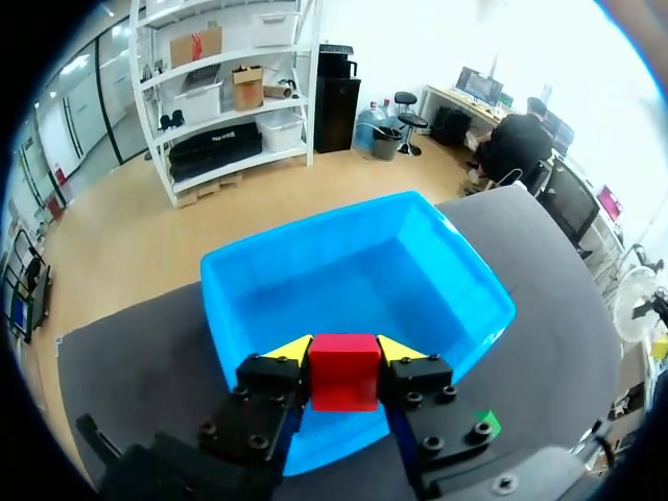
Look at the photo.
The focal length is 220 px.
<question>The spot at (456, 143) is how far from the camera? In millimetres, please. Answer in a sentence.</question>
<answer>From the viewpoint of this photo, the spot at (456, 143) is 2274 millimetres away.</answer>
<question>The spot at (447, 357) is how far from the camera? In millimetres, please. Answer in a sentence.</question>
<answer>From the viewpoint of this photo, the spot at (447, 357) is 178 millimetres away.</answer>
<question>The spot at (446, 286) is how far from the camera? In millimetres, please. Answer in a sentence.</question>
<answer>From the viewpoint of this photo, the spot at (446, 286) is 224 millimetres away.</answer>
